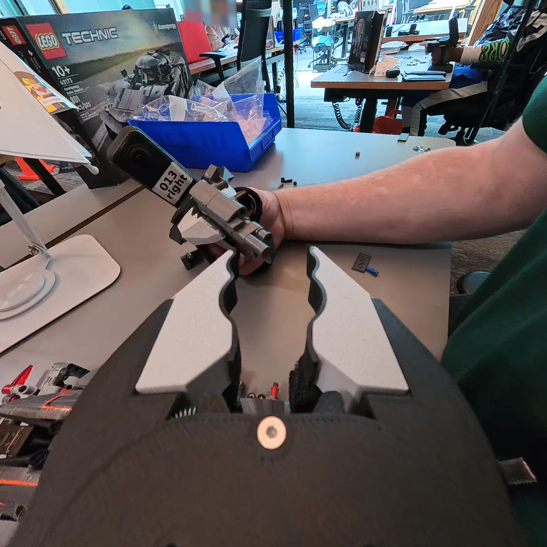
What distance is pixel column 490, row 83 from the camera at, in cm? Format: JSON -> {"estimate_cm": 135.6}
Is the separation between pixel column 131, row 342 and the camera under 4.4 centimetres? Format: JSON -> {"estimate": false}
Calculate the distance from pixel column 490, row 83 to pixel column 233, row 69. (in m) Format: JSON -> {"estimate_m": 2.094}
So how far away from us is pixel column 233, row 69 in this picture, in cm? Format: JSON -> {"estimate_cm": 225.6}
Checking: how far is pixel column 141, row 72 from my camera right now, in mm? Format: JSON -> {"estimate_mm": 519}
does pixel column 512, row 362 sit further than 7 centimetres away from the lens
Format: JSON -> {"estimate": true}
